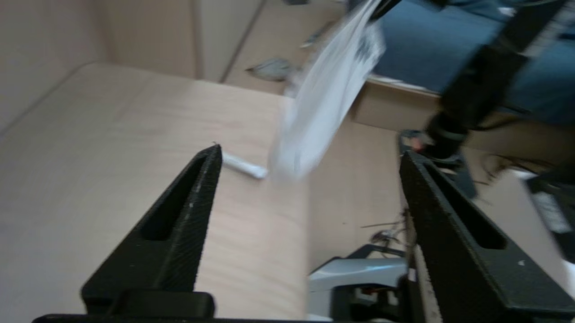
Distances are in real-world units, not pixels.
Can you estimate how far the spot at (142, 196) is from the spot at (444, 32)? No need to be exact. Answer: 4 ft
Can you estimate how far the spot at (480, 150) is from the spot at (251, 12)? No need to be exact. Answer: 6 ft
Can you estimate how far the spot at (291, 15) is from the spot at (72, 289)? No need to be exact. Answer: 9 ft
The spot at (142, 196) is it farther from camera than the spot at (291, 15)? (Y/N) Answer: N
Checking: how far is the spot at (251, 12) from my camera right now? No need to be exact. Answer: 7 ft
